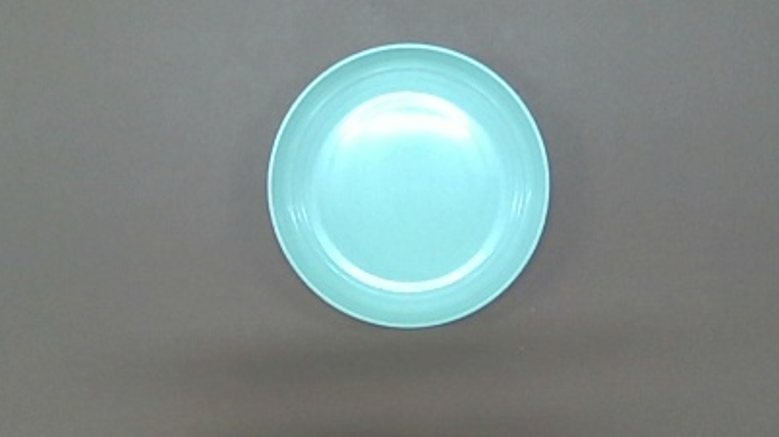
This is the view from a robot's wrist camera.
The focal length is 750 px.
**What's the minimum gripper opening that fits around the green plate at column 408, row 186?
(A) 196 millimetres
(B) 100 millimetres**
A

